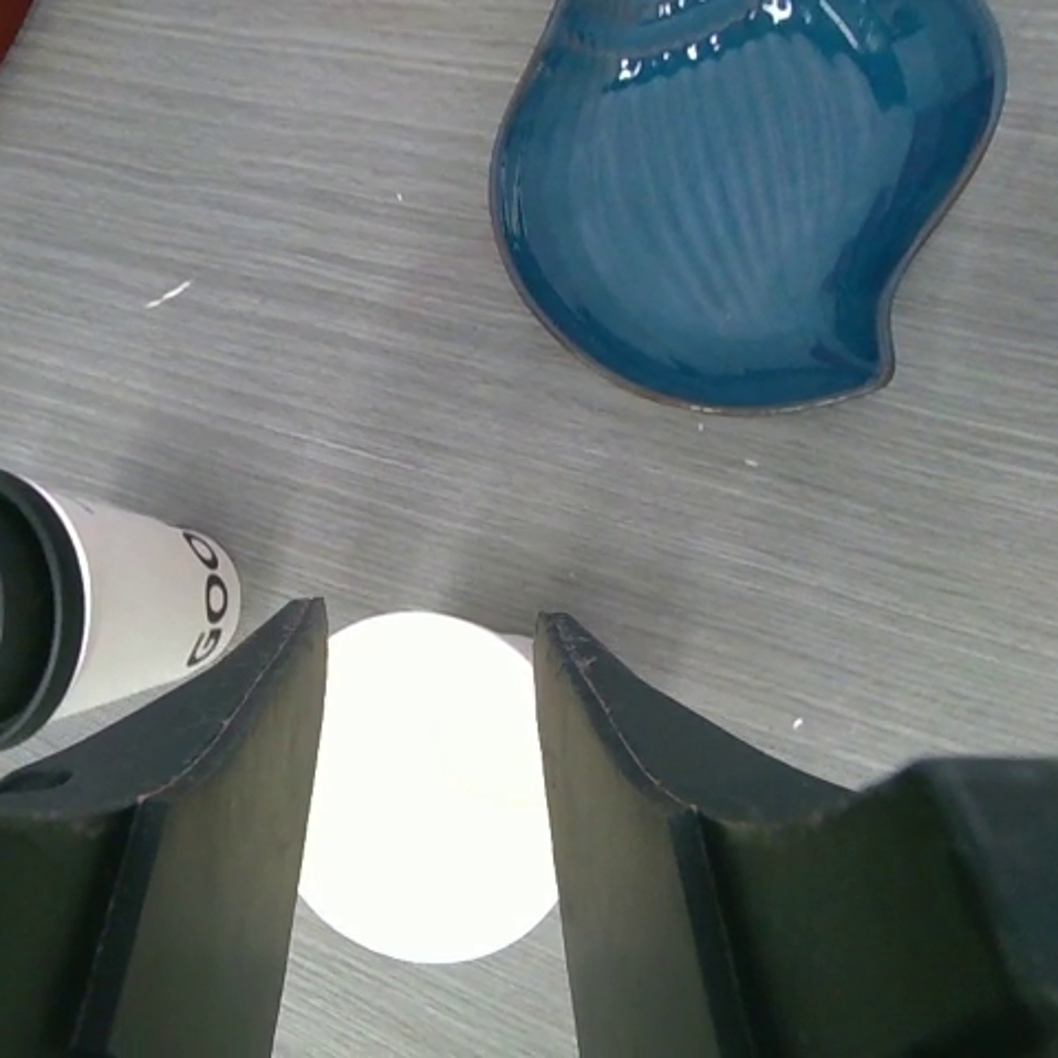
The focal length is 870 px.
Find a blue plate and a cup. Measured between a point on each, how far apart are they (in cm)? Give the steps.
Blue plate: at (726, 175), depth ≈ 30.1 cm
Cup: at (5, 607), depth ≈ 23.9 cm
Gap in the image plane ≈ 26.5 cm
Depth gap = 30.1 − 23.9 = 6.2 cm
Straight-line distance = √(gap in the image plane² + depth gap²) = √(26.5² + 6.2²) = 27.2 cm
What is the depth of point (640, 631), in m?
0.312
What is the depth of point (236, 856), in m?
0.087
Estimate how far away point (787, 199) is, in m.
0.295
